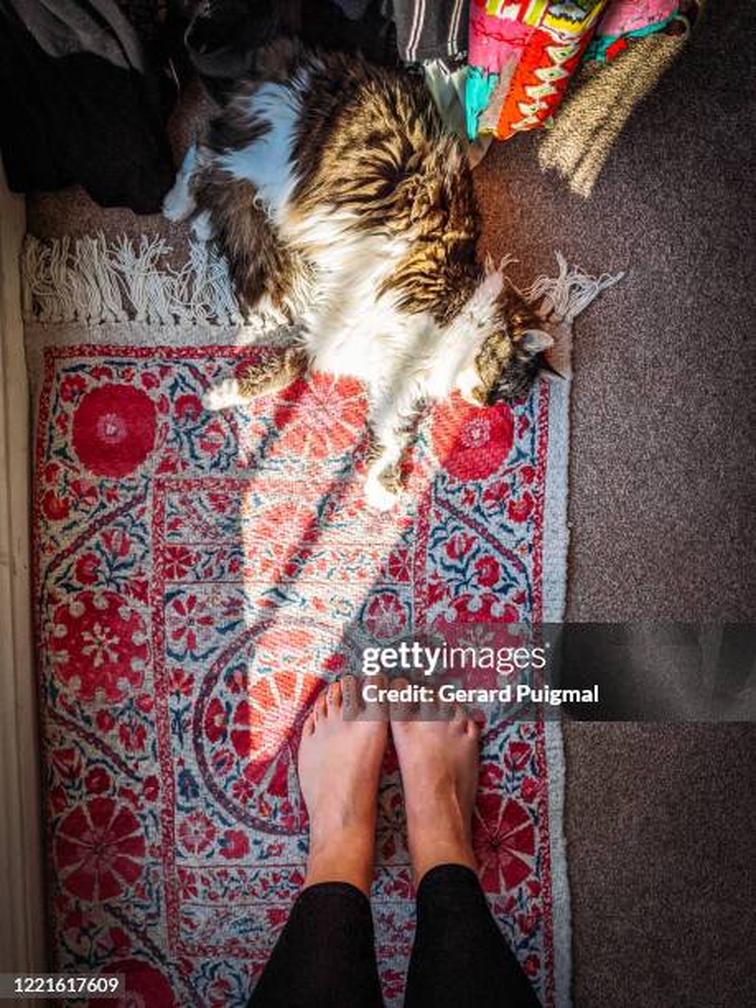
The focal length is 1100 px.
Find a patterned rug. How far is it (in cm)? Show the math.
Position in the image: (257, 623)
Edges: (158, 247), (389, 998)
Apparent size = √((389 - 158)² + (998 - 247)²) = 786 px
Real size ≈ 85.0 cm
Distance = focal length · real size / apparent size = 1100 · 85.0 / 786 = 119.0 cm
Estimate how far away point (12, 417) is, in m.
1.15
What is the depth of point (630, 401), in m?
1.22
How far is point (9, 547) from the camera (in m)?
1.14
